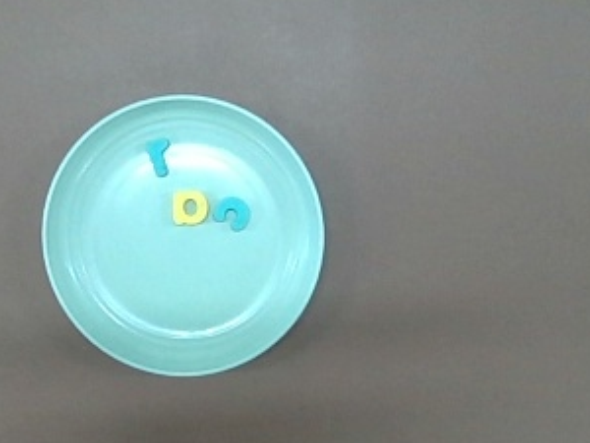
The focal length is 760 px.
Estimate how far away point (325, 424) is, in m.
0.578
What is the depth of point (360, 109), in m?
0.545
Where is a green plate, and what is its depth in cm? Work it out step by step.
Position in the image: (172, 304)
Opposite edges: (42, 236), (325, 236)
Size in pixels = 325 - 42 = 283 px
Real size: about 20.0 cm
Distance from the camera = focal length * real size / size in pixels = 760 * 20.0 / 283 = 53.7 cm
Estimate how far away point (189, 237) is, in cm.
55.4
